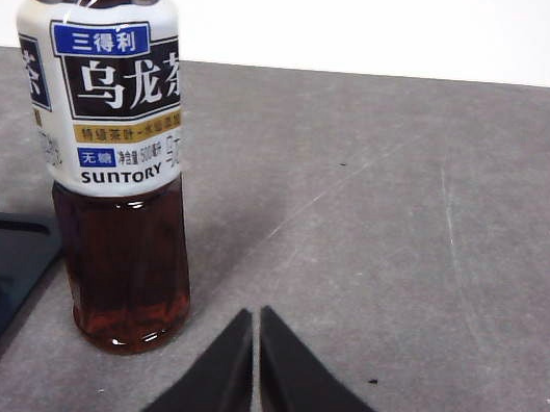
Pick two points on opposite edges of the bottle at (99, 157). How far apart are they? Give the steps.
Physical size ≈ 5.3 cm
Edges: (46, 160), (178, 154)
Size in pixels = √((178 - 46)² + (160 - 154)²) = 132 px
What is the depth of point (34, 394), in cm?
22.8
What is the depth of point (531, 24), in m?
0.637
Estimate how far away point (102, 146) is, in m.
0.181
